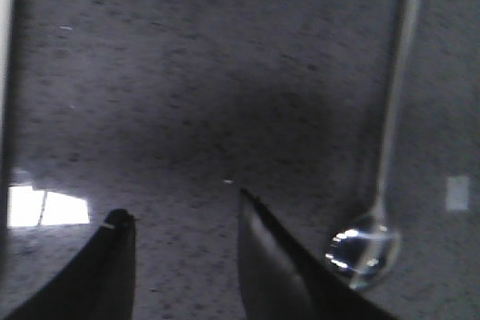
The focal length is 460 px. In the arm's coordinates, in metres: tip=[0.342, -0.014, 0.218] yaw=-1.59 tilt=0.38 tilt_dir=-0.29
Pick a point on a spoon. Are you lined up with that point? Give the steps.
Spoon: pixel (363, 251)
Spot straight below the gripper: (167, 185)
Error right in the picture ≈ 0.099 m
Error up in the picture ≈ -0.037 m
Picture right, in the arm's axes = (cos(yaw), sin(yaw)) = (cos(-1.59), sin(-1.59)) = (-0.019, -1.000)
Picture up, in the arm's axes = (-sin(yaw), cos(yaw)) = (1.000, -0.019)
Move = error right × picture right + error up × picture up = 0.099 × (-0.019, -1.000) + (-0.037) × (1.000, -0.019) = (-0.039, -0.098) m
Target = tip + move = (0.342, -0.014) + (-0.039, -0.098) = (0.303, -0.112) m
Length of the move = √((-0.039)² + (-0.098)²) = 0.105 m
Lined up (within 0.02 m)? 0.105 ≥ 0.02, so no
